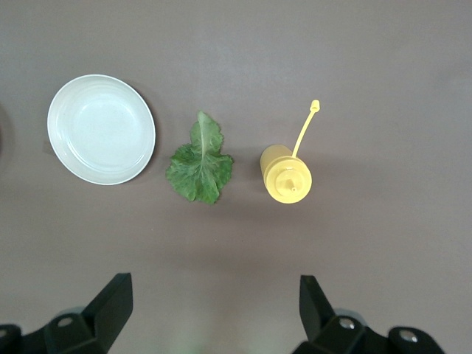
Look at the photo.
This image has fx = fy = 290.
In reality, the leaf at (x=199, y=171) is 11.1 cm wide.
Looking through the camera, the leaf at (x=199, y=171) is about 53.7 cm away.
